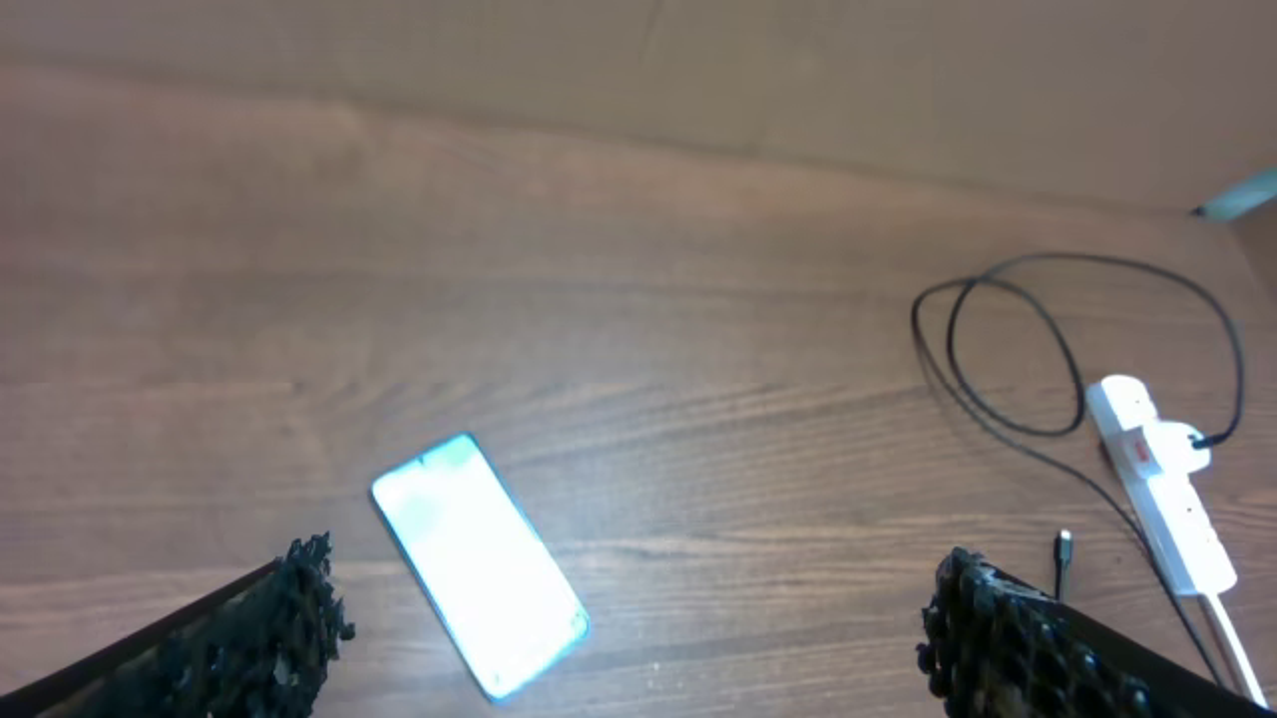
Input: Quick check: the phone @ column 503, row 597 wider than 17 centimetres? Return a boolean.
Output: False
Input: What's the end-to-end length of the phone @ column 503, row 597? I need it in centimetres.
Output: Estimated 15.8 centimetres.
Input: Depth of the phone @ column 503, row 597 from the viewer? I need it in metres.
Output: Roughly 0.411 metres.
